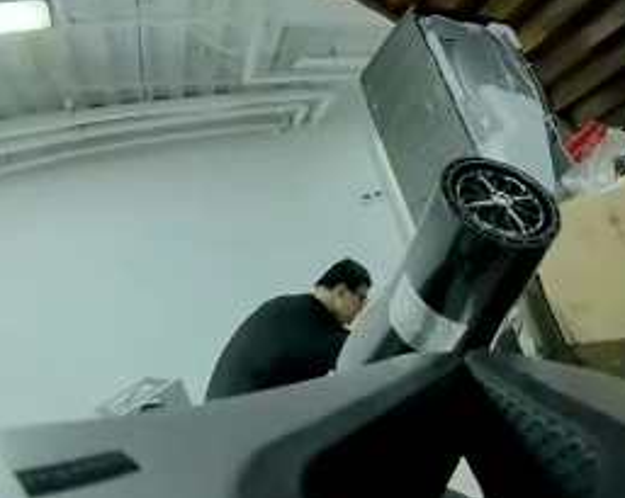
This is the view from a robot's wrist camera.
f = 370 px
1. From the camera, how far is the spot at pixel (161, 98)?
A. 1.54m
B. 2.80m
C. 5.09m
D. 9.25m
B. 2.80m
2. Straight-line distance, the spot at pixel (310, 88) to the spot at pixel (161, 98)?
A. 4.31m
B. 2.77m
C. 1.15m
D. 1.79m
C. 1.15m
3. For this photo, is the spot at pixel (178, 78) or the spot at pixel (387, 224) closer to the camera?
A. the spot at pixel (178, 78)
B. the spot at pixel (387, 224)
A. the spot at pixel (178, 78)
4. Report the point-to-point distance between the spot at pixel (297, 190) and the spot at pixel (280, 193).
A. 0.13m
B. 0.08m
C. 0.24m
A. 0.13m
